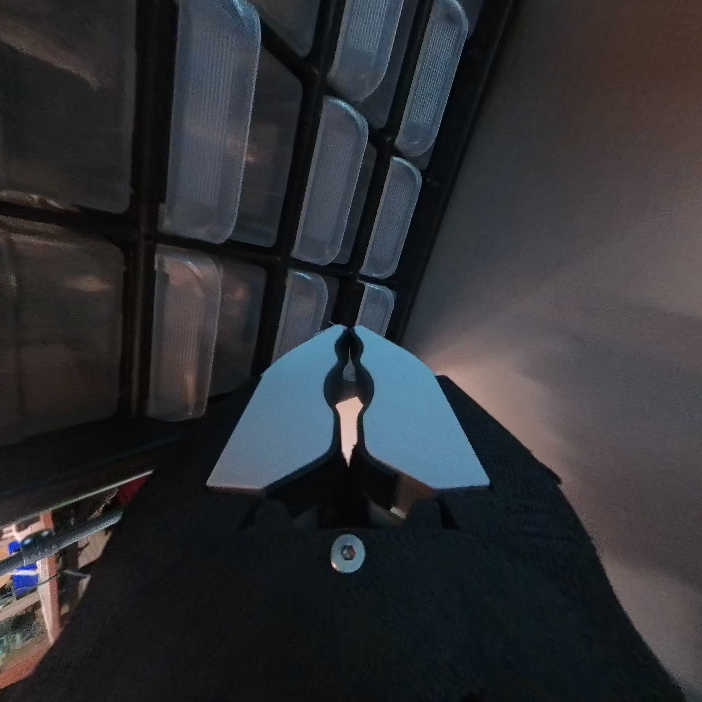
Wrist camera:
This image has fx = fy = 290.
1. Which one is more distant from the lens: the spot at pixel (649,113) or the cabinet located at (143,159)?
the spot at pixel (649,113)
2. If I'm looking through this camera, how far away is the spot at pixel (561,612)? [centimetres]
approximately 4.3 cm
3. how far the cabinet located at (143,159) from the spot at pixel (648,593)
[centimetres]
approximately 26.2 cm
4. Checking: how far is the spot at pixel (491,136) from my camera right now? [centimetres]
approximately 16.5 cm
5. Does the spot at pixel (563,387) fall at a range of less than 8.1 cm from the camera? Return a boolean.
false
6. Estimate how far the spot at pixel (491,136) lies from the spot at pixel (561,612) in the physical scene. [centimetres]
approximately 20.6 cm
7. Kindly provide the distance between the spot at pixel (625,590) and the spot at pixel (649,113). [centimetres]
approximately 22.4 cm
